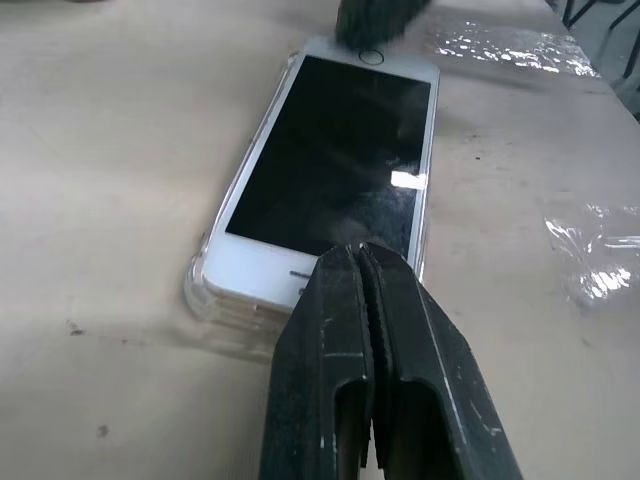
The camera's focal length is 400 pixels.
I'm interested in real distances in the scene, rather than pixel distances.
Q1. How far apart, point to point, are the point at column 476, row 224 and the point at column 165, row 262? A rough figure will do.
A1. My estimate is 10 centimetres.

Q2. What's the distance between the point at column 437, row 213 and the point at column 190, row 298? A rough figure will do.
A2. Best guess: 8 centimetres.

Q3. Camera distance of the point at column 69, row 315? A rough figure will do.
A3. That's 10 centimetres.

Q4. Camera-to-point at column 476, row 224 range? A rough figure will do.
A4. Maybe 13 centimetres.

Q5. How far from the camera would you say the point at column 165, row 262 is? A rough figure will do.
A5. Close to 11 centimetres.

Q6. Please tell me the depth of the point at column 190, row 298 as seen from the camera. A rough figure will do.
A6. Approximately 10 centimetres.

